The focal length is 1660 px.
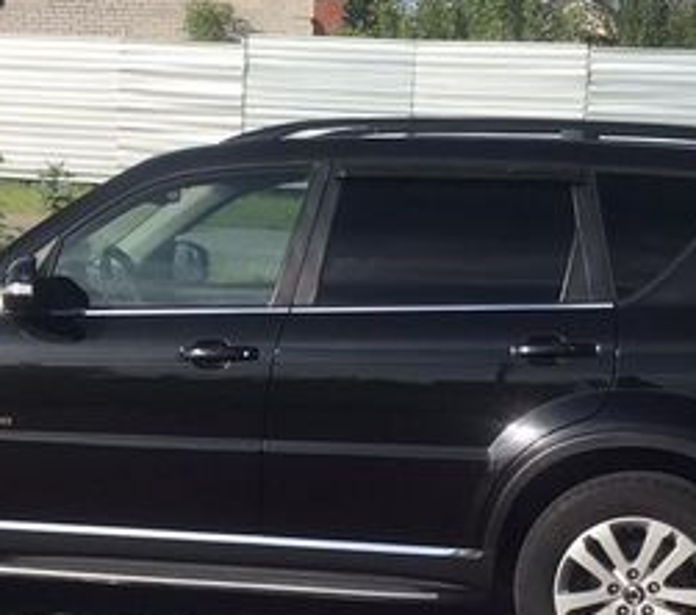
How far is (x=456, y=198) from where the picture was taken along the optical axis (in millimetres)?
5490

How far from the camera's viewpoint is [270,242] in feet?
18.2

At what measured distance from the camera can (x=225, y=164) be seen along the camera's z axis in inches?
221

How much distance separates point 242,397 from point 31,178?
18.4 meters

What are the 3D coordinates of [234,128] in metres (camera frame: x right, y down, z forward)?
(-1.55, -2.44, 22.67)

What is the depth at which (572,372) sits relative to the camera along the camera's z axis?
17.1 feet

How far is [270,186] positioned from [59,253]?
745 millimetres

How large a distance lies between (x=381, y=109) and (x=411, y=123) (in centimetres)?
1671

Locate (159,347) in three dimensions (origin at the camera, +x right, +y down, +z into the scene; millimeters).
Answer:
(-615, 131, 5390)

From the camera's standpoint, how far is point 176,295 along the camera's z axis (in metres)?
5.51

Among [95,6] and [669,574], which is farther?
[95,6]

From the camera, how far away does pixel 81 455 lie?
17.7 feet

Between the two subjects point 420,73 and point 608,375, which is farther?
point 420,73

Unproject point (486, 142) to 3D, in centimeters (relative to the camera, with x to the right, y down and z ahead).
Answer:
(46, -55, 558)

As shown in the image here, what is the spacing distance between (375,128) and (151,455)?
141 cm

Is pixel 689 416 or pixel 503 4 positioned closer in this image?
pixel 689 416

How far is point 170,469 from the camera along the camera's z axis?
5364mm

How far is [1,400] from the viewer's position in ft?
17.8

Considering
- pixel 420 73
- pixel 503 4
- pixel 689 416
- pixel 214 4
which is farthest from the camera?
pixel 503 4

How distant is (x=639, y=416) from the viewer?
5135 mm

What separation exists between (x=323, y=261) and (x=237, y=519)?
2.91 feet

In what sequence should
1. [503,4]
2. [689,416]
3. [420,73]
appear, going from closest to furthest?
[689,416] < [420,73] < [503,4]

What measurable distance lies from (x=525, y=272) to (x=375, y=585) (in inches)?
43.9
